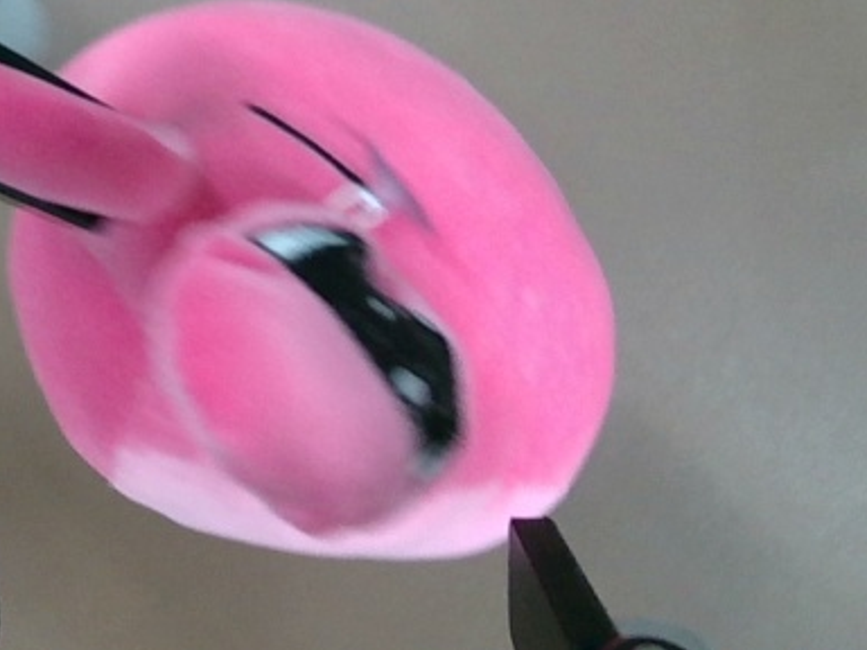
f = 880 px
Prompt: What about the pink toy at (328,332), within 3 cm of the jaw tips?
Response: No.

